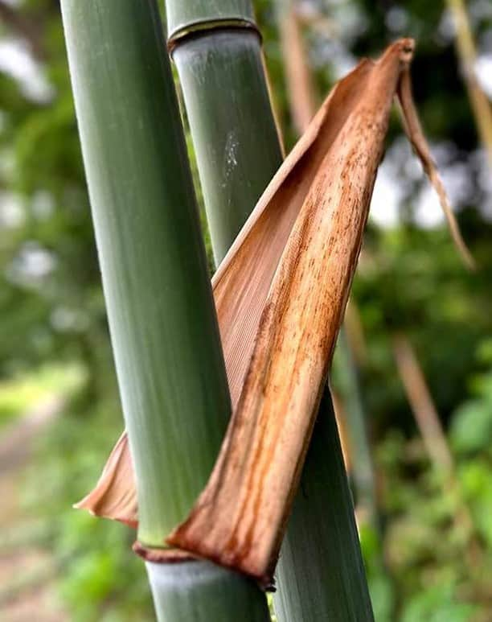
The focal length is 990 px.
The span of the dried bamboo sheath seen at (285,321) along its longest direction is 9.1in.
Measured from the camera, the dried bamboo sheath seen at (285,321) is 15.9in away.
